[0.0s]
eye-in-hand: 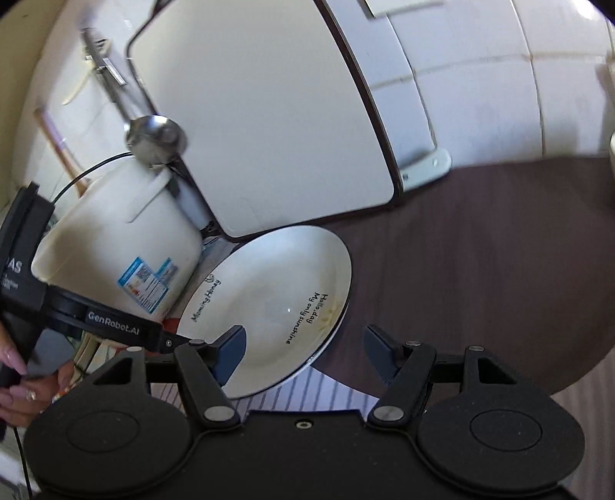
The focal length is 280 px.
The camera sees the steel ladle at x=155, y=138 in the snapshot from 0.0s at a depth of 0.31 m.
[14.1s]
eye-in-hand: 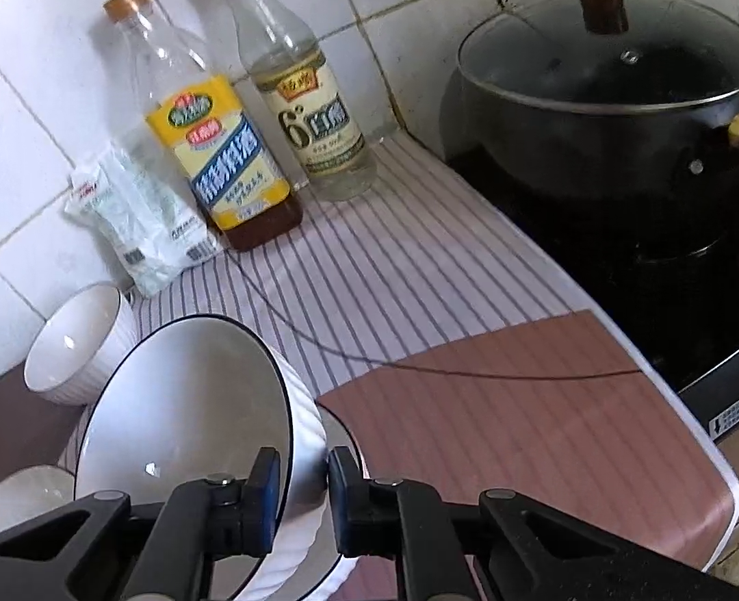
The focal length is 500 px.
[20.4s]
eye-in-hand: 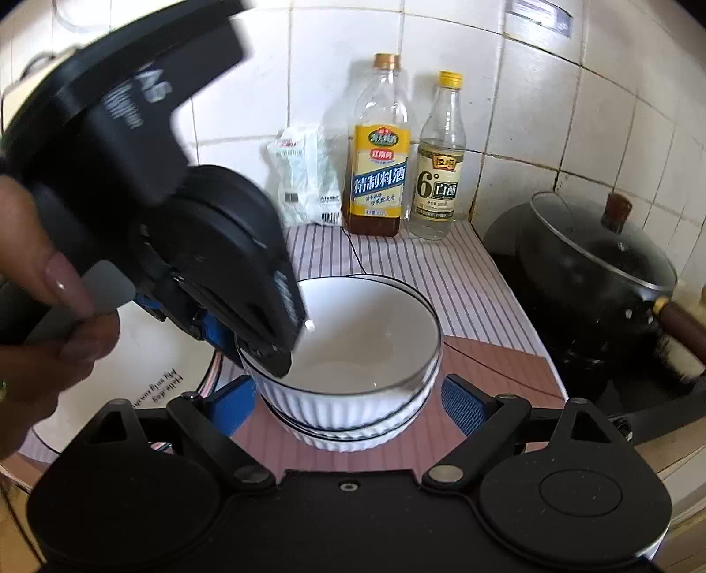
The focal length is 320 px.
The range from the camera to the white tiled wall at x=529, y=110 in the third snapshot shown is 0.38 m.
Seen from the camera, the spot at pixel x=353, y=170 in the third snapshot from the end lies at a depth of 0.29 m.
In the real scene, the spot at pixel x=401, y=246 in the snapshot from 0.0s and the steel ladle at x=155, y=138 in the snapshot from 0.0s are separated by 0.33 m, point to point.
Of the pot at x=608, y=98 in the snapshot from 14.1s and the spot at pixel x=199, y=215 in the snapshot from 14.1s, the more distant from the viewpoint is the spot at pixel x=199, y=215 in the snapshot from 14.1s.
